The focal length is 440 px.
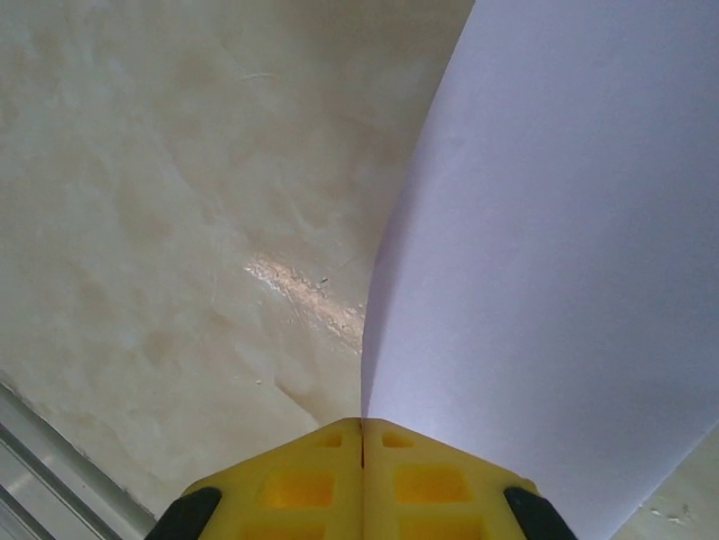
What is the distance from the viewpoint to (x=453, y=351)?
0.122 metres

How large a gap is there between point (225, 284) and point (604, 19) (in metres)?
0.125

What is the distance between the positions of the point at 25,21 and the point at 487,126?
0.166 metres

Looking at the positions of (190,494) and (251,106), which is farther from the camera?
(251,106)

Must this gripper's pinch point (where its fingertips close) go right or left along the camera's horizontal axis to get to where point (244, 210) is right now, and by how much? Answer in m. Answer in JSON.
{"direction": "left", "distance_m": 0.036}

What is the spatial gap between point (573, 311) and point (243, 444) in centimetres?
11.4

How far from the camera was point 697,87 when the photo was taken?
0.094m

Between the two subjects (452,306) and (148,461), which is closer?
(452,306)

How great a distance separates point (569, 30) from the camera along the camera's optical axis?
10.0 cm

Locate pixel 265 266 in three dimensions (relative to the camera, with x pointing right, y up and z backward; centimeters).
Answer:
(-2.9, 0.3, -13.8)

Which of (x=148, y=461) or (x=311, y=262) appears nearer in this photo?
(x=311, y=262)

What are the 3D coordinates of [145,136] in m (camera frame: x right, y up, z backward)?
(-0.071, 0.046, -0.146)

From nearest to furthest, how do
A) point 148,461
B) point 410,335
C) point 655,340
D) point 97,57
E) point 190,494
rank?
point 190,494 → point 655,340 → point 410,335 → point 97,57 → point 148,461

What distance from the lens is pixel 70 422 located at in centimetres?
18.0

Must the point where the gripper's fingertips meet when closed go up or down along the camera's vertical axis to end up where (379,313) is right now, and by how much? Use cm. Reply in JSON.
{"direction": "up", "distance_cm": 2.4}

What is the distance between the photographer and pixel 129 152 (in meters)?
0.149

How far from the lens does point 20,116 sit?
6.43 inches

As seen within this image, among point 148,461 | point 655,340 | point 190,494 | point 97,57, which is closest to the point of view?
point 190,494

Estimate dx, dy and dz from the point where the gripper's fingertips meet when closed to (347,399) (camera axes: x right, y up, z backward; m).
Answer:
(-0.004, -0.003, -0.042)

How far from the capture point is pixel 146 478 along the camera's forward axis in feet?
0.558

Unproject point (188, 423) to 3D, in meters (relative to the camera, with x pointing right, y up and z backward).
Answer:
(-0.062, -0.054, -0.159)

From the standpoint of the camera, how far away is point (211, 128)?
13.7cm

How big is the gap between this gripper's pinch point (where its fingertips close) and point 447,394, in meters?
0.040

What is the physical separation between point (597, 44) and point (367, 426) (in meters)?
0.098

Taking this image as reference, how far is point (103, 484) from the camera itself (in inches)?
7.06

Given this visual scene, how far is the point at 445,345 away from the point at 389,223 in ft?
0.122

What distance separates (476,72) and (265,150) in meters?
0.063
